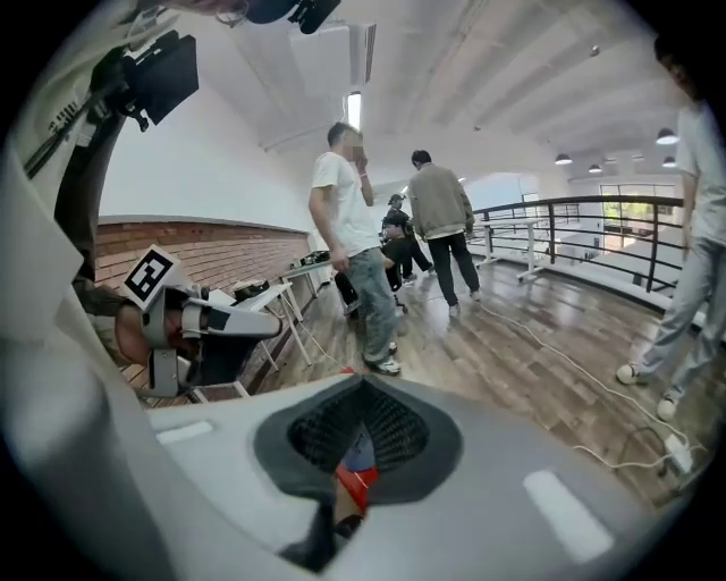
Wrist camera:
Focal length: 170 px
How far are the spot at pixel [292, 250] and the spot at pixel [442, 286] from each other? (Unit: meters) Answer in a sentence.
The spot at pixel [442, 286] lies at a distance from the spot at pixel [292, 250] of about 2.58 meters.
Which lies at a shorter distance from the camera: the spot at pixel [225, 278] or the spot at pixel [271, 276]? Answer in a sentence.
Looking at the spot at pixel [225, 278] and the spot at pixel [271, 276], the camera sits closer to the spot at pixel [225, 278].
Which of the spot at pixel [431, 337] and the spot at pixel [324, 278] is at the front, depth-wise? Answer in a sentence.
Depth-wise, of the spot at pixel [431, 337] and the spot at pixel [324, 278], the nearer is the spot at pixel [431, 337].
